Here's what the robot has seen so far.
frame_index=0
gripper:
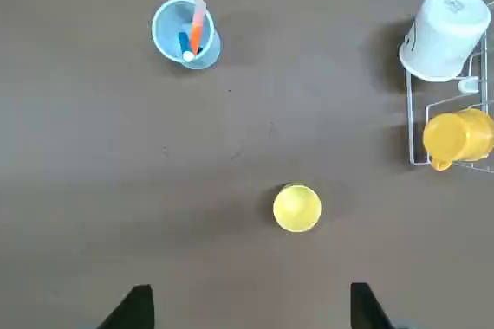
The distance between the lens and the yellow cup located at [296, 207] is 54.3 cm.
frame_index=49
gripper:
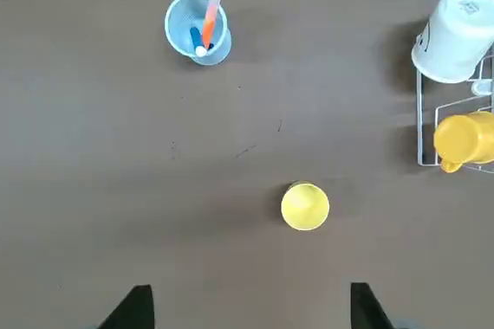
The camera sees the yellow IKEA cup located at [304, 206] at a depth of 54.3 cm.
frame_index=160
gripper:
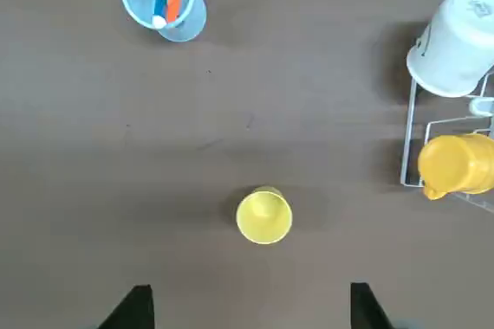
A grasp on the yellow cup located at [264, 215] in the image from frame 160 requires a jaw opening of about 7.5 cm.
